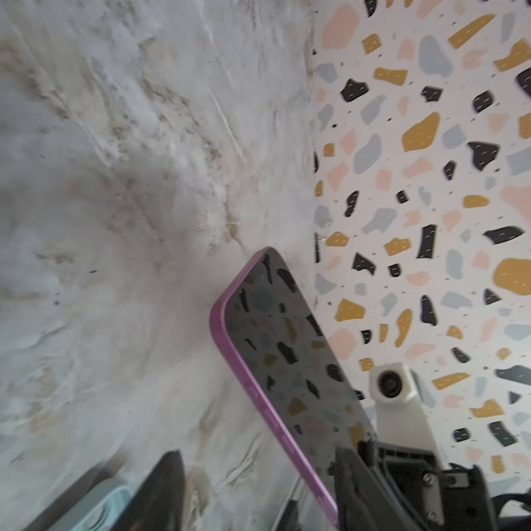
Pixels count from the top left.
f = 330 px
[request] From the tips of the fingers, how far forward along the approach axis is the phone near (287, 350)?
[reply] Around 2.5 inches.
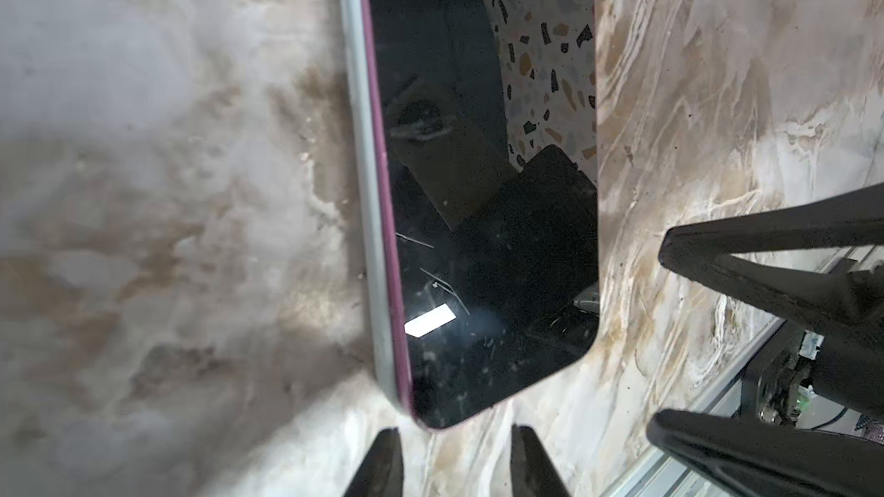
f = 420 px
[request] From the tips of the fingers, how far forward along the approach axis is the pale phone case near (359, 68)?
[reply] Around 1.6 inches.
